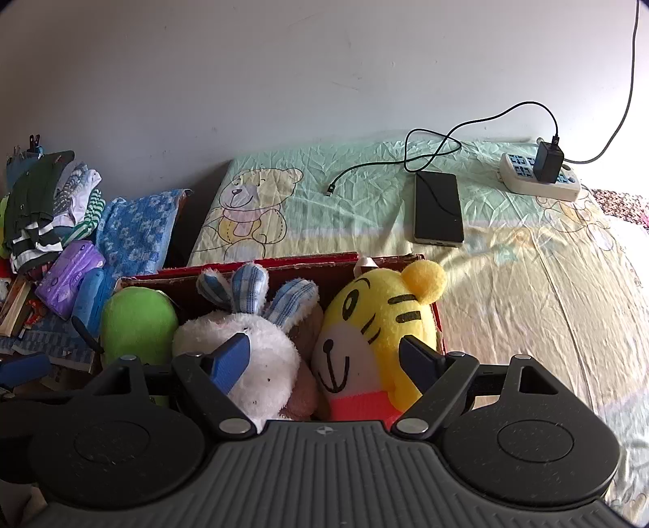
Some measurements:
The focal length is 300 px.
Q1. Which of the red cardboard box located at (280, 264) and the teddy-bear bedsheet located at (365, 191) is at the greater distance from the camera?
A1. The teddy-bear bedsheet.

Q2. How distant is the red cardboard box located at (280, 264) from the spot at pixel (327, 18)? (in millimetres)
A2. Roughly 446 mm.

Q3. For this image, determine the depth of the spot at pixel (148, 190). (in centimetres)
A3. Roughly 67.9 cm.

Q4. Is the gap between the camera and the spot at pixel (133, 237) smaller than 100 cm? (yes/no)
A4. Yes.

